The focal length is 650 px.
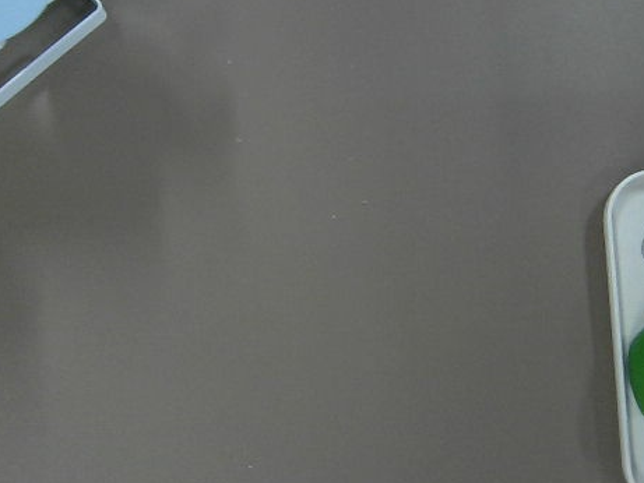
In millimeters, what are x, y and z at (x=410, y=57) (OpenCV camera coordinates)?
(59, -124, 432)

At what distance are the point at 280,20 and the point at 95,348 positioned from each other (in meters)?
0.235

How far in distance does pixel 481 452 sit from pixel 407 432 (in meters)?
0.050

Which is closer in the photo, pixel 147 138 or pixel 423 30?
pixel 147 138

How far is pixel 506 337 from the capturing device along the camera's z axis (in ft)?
1.375

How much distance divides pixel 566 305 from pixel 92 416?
0.302 meters

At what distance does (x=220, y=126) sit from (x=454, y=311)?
0.191 meters

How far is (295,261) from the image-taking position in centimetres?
40.9

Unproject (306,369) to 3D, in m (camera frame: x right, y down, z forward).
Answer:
(-0.009, 0.078, 0.403)

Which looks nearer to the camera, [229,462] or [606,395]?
[229,462]

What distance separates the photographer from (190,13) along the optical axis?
1.365ft

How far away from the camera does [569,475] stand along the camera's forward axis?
0.414 meters

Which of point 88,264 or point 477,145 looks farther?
point 477,145

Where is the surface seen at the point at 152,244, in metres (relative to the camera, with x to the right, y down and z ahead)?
(-0.102, 0.002, 0.399)

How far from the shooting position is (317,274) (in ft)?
1.343

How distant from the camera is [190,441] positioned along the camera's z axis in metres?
0.390

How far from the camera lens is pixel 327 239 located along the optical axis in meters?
0.412

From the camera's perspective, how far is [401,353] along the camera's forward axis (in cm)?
41.1

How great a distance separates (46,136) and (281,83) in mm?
147

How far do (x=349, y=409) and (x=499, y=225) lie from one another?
15.4cm

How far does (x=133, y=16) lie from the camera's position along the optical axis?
0.411 m
